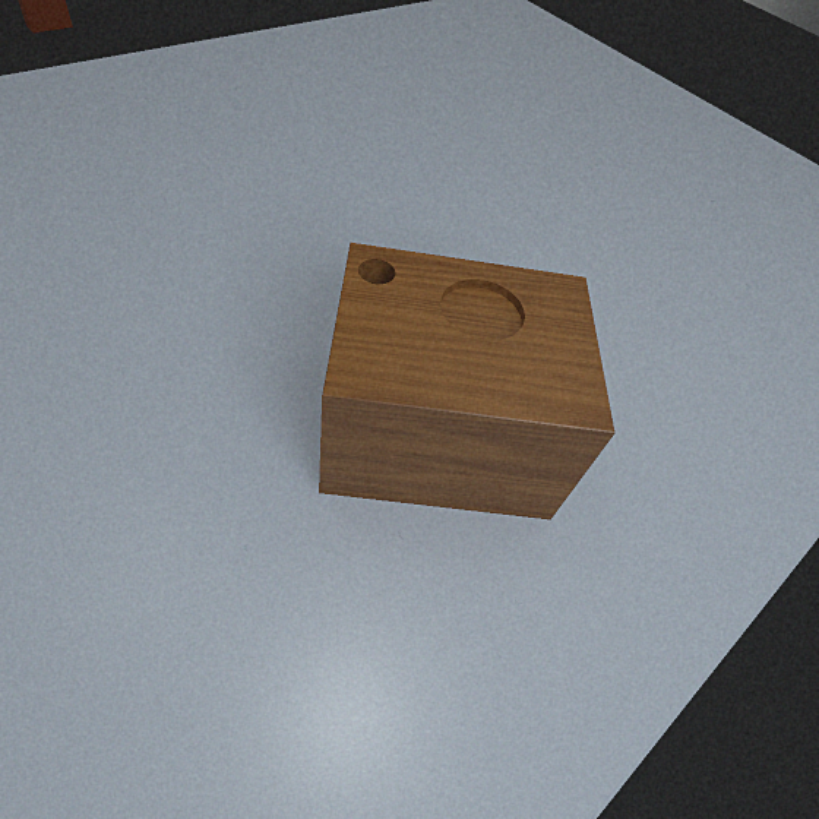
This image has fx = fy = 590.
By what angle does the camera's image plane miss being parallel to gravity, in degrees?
53
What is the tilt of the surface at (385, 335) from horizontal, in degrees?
0
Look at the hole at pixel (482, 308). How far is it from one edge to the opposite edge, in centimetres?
3.7
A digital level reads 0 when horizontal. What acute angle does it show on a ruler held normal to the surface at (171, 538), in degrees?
90
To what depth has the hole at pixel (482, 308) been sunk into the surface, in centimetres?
0.5
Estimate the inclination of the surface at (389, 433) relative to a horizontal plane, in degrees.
90
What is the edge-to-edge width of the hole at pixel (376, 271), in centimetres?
1.7
